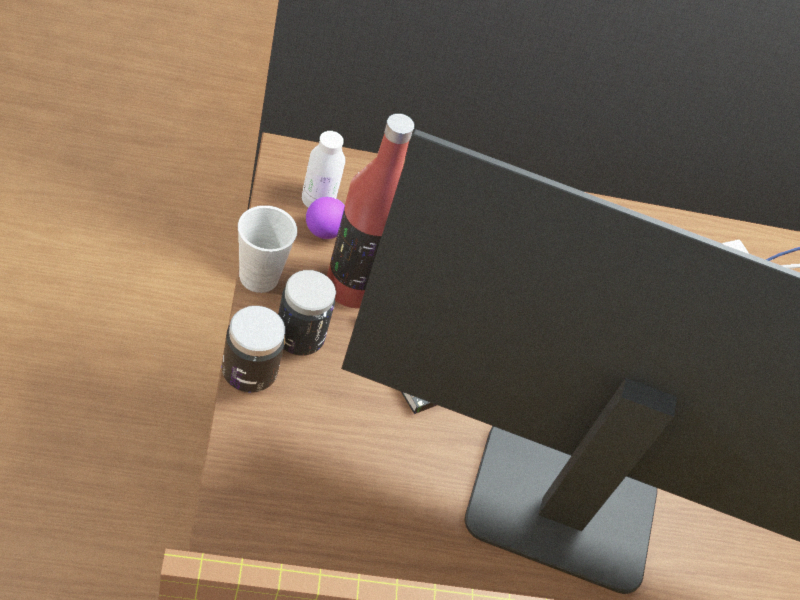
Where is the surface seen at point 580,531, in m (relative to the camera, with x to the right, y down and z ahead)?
(0.213, 0.273, 1.291)

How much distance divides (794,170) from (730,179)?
0.350 ft

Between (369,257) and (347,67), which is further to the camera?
(347,67)

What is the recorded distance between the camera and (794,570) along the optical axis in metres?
1.333

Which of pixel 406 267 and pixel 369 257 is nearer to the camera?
pixel 406 267

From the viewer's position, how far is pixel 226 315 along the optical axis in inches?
85.24

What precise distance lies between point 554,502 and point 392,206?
446 millimetres

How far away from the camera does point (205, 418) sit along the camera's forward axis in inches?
79.54

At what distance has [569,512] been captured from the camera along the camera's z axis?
49.93 inches

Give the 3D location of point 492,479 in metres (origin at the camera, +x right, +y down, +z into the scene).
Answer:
(0.111, 0.215, 1.308)

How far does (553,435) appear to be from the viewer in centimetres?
121.0

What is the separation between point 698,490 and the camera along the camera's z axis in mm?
1207

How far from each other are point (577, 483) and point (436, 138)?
0.471 metres

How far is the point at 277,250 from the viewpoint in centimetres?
133.1

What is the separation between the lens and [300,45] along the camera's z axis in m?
1.724

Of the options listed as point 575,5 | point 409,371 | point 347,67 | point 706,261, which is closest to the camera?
point 706,261

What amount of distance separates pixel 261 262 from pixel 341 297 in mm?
125

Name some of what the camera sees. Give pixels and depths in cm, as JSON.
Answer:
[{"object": "cup", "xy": [265, 235], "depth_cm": 140.2}, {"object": "jar", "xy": [306, 311], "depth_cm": 129.1}]
